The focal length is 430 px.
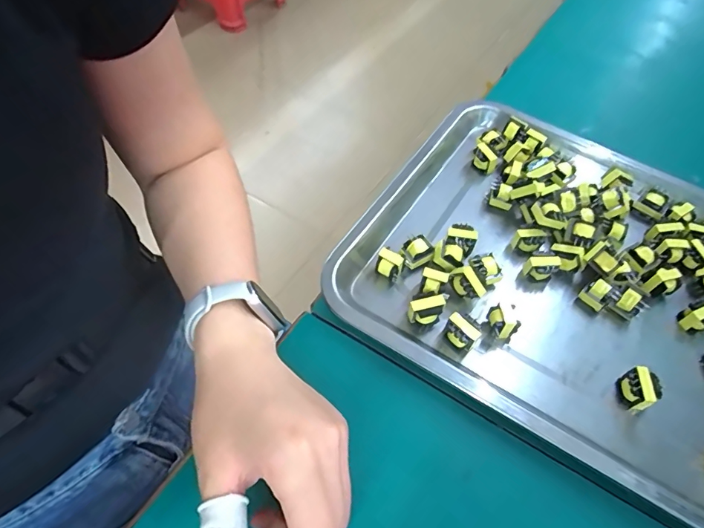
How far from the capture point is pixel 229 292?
0.287 meters

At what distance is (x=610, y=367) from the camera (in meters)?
0.300

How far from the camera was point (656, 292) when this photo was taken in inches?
12.67

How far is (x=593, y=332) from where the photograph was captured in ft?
1.037

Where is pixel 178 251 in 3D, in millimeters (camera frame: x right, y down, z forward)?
(-129, -10, 339)

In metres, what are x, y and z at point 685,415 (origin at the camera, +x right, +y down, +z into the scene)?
(0.235, 0.106, 0.284)

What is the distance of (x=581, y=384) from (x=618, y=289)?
82 mm

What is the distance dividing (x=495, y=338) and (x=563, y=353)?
0.167 feet

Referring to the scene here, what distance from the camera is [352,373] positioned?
0.315 meters

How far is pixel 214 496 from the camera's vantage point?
217mm

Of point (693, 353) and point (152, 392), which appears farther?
point (152, 392)

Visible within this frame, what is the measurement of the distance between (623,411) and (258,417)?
9.60 inches

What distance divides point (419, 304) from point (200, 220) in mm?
179

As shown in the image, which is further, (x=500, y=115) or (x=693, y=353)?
(x=500, y=115)

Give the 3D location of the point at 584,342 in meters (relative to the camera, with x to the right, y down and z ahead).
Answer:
(0.175, 0.059, 0.310)

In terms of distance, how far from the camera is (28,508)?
328 mm

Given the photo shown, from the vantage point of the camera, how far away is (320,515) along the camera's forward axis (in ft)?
0.655

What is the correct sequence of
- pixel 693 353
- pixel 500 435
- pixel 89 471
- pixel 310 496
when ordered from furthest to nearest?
1. pixel 89 471
2. pixel 693 353
3. pixel 500 435
4. pixel 310 496

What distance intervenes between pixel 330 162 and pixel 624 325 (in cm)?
199.3

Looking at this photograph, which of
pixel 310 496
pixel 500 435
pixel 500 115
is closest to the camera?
pixel 310 496

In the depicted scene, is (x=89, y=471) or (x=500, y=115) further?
(x=500, y=115)

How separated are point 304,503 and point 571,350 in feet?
0.716

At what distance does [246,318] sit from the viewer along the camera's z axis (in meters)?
0.290
